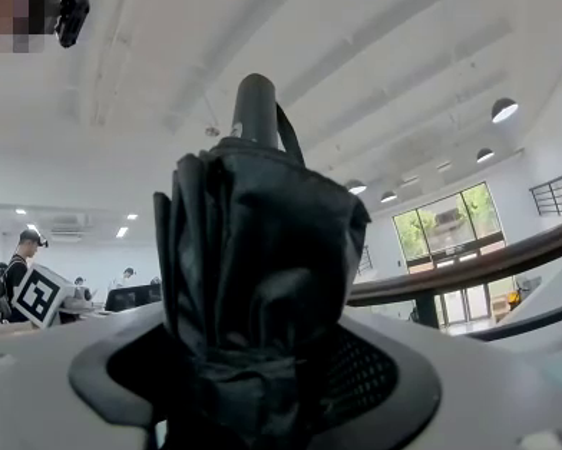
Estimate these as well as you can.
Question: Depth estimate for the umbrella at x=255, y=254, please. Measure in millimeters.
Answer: 78 mm

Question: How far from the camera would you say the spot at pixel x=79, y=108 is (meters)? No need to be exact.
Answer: 1.81 m

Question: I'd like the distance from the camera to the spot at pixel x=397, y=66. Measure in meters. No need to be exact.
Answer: 2.97 m

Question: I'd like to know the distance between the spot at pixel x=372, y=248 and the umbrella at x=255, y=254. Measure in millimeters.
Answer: 8066 mm

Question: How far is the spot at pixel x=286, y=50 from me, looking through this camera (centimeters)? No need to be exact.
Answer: 242 cm

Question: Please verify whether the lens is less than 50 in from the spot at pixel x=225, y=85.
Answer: no

